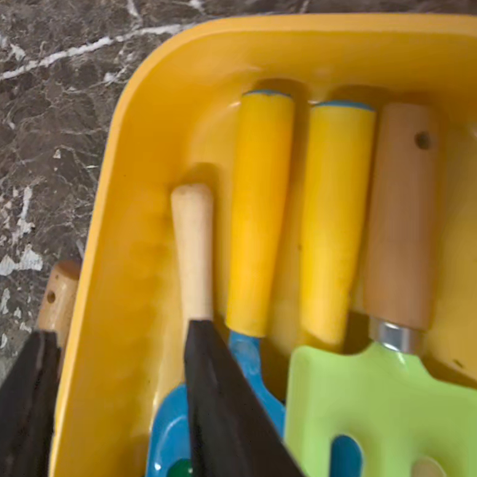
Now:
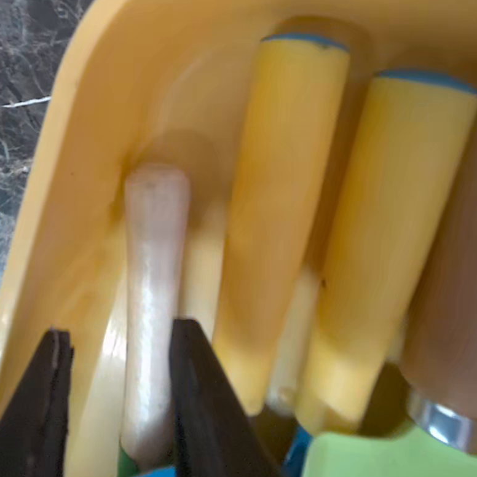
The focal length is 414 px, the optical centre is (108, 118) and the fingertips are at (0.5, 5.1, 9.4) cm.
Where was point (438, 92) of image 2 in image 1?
[347, 111]
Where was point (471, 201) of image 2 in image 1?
[380, 176]
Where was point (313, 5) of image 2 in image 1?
[266, 74]
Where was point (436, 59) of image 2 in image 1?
[349, 92]
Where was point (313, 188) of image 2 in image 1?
[280, 183]
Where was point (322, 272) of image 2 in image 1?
[299, 240]
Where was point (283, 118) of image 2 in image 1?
[252, 141]
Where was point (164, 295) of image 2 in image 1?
[200, 271]
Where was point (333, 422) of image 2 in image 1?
[313, 342]
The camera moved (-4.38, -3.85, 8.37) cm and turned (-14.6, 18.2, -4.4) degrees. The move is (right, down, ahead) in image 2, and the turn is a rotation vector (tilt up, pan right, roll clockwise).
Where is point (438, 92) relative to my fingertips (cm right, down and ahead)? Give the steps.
In image 1: (347, 111)
Lens distortion: small
With the camera's turn undone = (347, 111) rotated by (14.6, -18.2, 4.4) degrees = (202, 22)
Shift in x = 202 - 438 = -236 px
Pixels from centre = 202 - 108 = 94 px
Depth = (focal length * move right - pixels from centre * move ahead) / shift = (414 * (-4.38) - 94 * 8.37) / (-236) = (-1813.32 - 786.78) / (-236) = -2600.1 / (-236) = 11.0 cm
Right of the camera = (x - centre x) * depth / focal length = (438 - 108) * 11.0 / 414 = 8.8 cm
Down from the camera = (y - centre y) * depth / focal length = (92 - 118) * 11.0 / 414 = -0.7 cm
From the fingertips = (right, down, depth) - fingertips = (8.8, -0.7, 11.0) - (0.5, 5.1, 9.4) = (8.3, -5.8, 1.6) cm
Between the fingers? no
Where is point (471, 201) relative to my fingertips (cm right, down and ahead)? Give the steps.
In image 1: (380, 176)
Lens distortion: small
With the camera's turn undone = (380, 176) rotated by (14.6, -18.2, 4.4) degrees = (218, 82)
Shift in x = 218 - 471 = -253 px
Pixels from centre = 218 - 108 = 110 px
Depth = (focal length * move right - pixels from centre * move ahead) / shift = (414 * (-4.38) - 110 * 8.37) / (-253) = (-1813.32 - 920.7) / (-253) = -2734.02 / (-253) = 10.8 cm
Right of the camera ~ 9.5 cm
Down from the camera ~ 2.0 cm
From the fingertips = (right, down, depth) - fingertips = (9.5, 2.0, 10.8) - (0.5, 5.1, 9.4) = (9.0, -3.1, 1.4) cm
Between the fingers? no
